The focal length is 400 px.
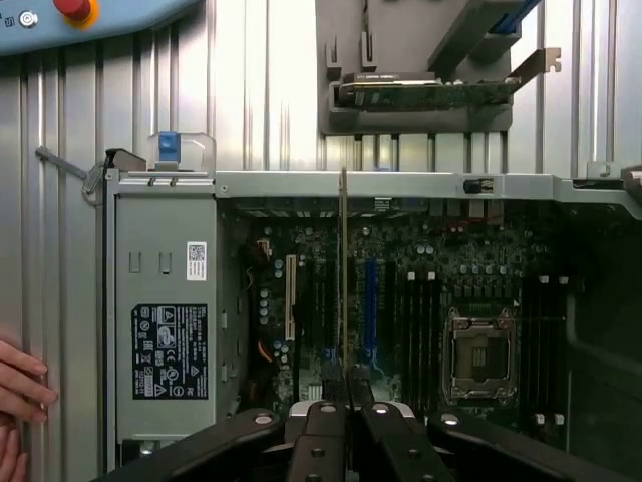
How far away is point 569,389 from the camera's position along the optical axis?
40.7 centimetres

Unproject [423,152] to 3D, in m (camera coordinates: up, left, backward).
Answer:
(0.101, -0.112, -0.426)

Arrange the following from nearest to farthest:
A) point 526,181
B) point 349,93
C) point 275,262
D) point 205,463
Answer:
1. point 205,463
2. point 526,181
3. point 349,93
4. point 275,262

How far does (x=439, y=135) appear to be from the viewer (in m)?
0.426

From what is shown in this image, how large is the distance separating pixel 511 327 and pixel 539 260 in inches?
3.01

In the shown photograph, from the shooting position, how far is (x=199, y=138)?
29.0cm

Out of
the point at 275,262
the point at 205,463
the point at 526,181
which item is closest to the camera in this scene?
the point at 205,463

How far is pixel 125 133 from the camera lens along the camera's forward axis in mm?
418

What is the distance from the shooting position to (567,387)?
1.337 feet

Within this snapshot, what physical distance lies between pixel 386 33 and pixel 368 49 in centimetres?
3.3

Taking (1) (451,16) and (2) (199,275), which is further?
(1) (451,16)

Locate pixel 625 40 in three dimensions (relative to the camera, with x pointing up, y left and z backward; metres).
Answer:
(0.225, -0.335, -0.430)

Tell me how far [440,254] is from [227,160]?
0.245 meters

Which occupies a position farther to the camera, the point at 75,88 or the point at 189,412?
the point at 75,88

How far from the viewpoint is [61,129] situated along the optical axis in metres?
0.416

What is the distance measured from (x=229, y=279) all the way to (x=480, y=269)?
0.851 ft

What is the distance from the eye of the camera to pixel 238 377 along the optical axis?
0.342m

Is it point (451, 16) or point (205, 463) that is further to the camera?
point (451, 16)

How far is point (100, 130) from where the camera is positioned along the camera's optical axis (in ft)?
1.370

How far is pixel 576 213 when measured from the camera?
0.341m

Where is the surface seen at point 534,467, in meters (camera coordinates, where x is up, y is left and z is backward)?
(-0.045, -0.043, -0.079)

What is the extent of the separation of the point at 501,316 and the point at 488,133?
198 millimetres

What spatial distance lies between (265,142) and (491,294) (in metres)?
0.284
